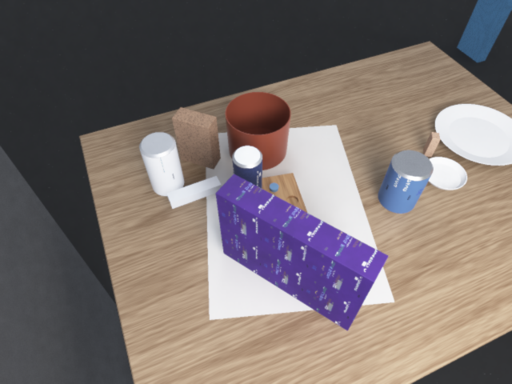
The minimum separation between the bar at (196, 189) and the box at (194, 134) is 3.5 centimeters.
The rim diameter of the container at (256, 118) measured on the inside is 13.0 centimeters.
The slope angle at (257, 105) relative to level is 89 deg.
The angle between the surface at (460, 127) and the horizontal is 0 deg.
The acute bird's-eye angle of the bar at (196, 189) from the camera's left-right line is 25 deg.
